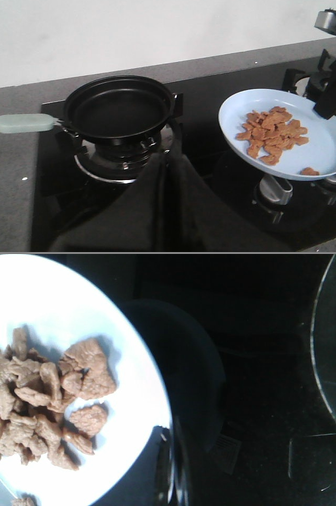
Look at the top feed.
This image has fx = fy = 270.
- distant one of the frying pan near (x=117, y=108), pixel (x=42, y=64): pixel (x=42, y=64)
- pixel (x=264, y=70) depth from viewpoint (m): 0.659
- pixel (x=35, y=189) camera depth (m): 0.395
